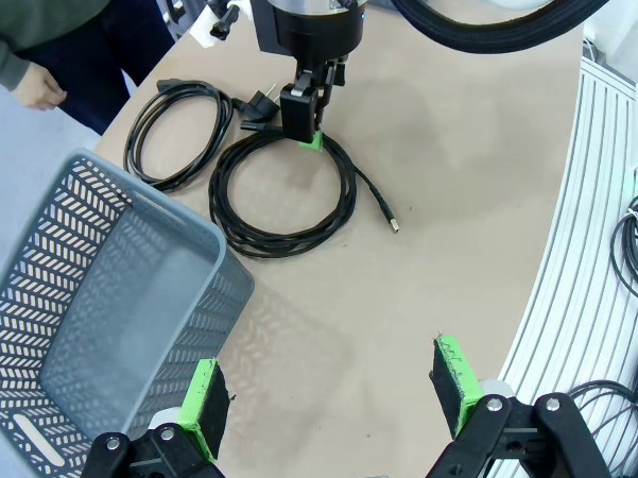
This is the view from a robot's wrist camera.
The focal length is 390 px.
Q: Give the depth of the spot at pixel (x=557, y=363) relative to the camera.
A) 48.0 centimeters B) 23.7 centimeters C) 11.7 centimeters D) 97.0 centimeters
A: A) 48.0 centimeters
Q: How far away from the viewer does the spot at pixel (x=598, y=383) sit?
A) 81.2 centimeters B) 44.9 centimeters
A: B) 44.9 centimeters
Q: What is the distance between the camera and the spot at pixel (x=633, y=362)?
A) 66.9 centimeters B) 45.7 centimeters
A: B) 45.7 centimeters
